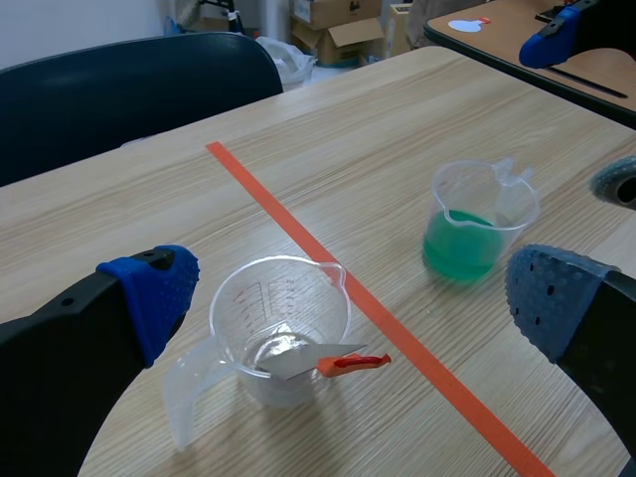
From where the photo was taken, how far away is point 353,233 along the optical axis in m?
0.425

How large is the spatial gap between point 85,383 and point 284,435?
23.9 cm

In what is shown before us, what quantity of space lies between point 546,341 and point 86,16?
1.583 metres

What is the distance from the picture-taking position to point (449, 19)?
0.877m

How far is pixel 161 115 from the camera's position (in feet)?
1.979

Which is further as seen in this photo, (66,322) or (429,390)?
(429,390)

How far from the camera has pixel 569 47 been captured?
223 mm

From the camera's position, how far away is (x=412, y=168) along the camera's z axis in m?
0.505

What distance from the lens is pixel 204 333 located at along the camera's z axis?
33.9cm

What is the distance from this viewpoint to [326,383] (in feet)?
1.027

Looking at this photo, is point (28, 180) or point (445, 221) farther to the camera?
point (28, 180)

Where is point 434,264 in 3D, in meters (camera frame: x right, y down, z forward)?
(0.112, 0.018, 0.385)

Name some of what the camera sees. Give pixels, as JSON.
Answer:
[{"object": "thin metal strip", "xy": [298, 361]}]

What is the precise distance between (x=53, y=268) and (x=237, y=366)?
262 millimetres

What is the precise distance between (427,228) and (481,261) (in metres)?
0.060

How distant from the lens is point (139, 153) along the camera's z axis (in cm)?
50.7

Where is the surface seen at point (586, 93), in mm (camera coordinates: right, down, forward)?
(451, -260, 656)

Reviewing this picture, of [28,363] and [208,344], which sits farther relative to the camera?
[208,344]
